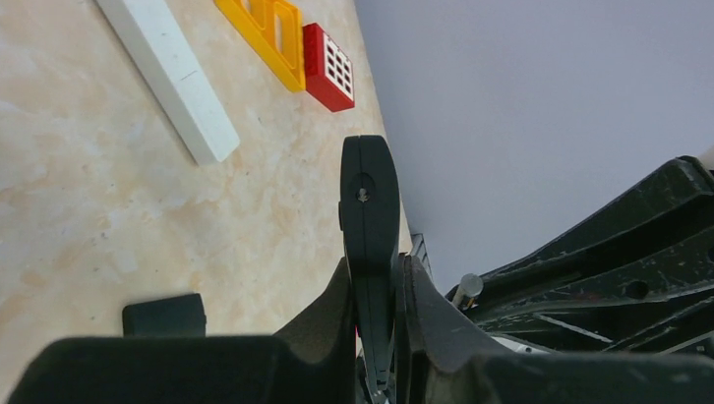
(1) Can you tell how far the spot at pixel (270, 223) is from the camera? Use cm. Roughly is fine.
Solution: About 40 cm.
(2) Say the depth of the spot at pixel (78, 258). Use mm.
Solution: Close to 232 mm.
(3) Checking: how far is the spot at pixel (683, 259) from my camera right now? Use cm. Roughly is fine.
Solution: The camera is 16 cm from the spot at pixel (683, 259).
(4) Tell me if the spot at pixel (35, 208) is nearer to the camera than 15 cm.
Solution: no
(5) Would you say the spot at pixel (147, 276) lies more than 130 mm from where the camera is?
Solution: yes
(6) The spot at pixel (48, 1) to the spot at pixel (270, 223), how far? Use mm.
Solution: 222 mm
